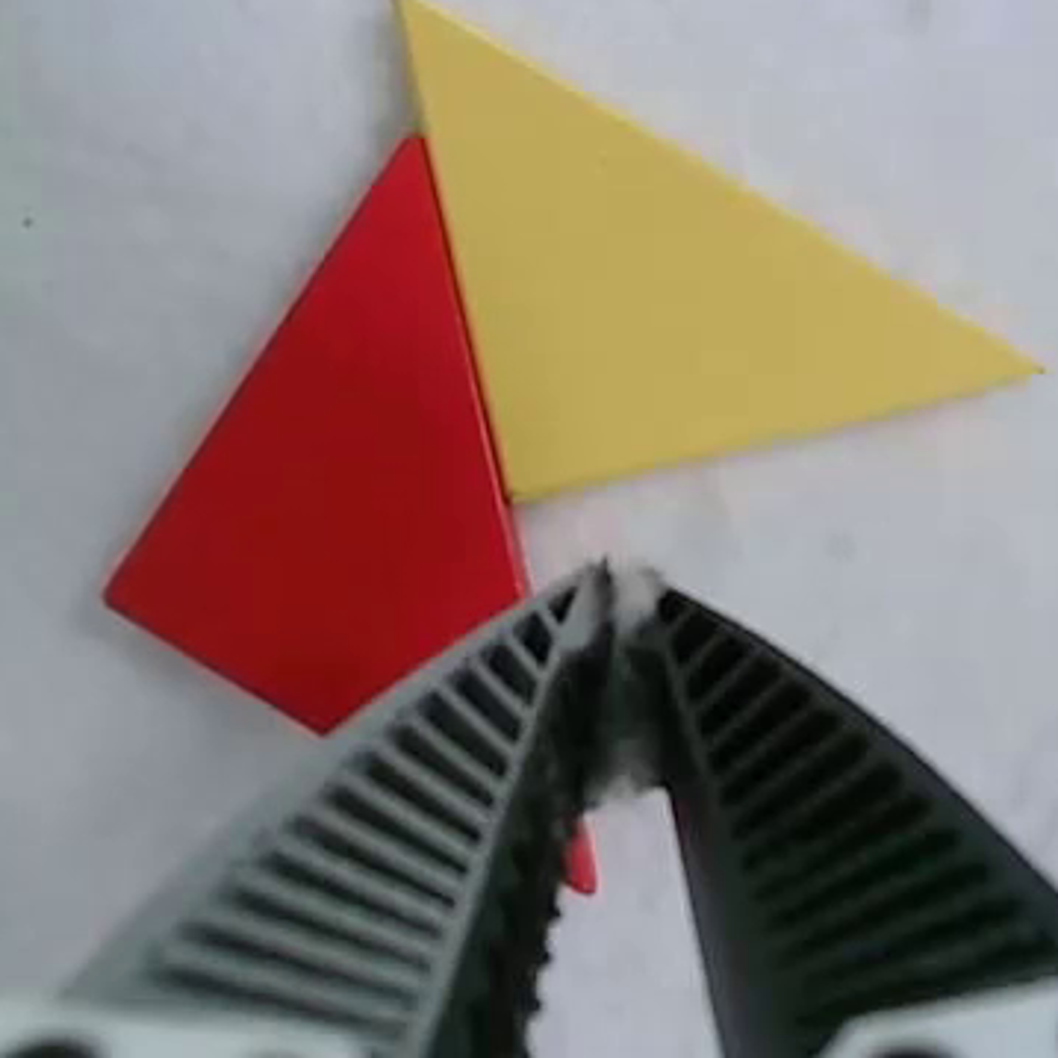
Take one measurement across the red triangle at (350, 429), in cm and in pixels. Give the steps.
True span: about 3.7 cm
Edges: (254, 365), (514, 538)
Span in pixels = sqrt((514 - 254)^2 + (538 - 365)^2) = 312 px
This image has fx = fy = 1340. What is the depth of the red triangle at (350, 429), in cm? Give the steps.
Depth = focal length * true span / span in pixels = 1340 * 3.7 / 312 = 15.9 cm
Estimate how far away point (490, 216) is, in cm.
15.7
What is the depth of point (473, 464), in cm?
15.8
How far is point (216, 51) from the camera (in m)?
0.165
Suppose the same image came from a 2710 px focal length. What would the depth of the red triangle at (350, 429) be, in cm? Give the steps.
Depth = focal length * true span / span in pixels = 2710 * 3.7 / 312 = 32.1 cm
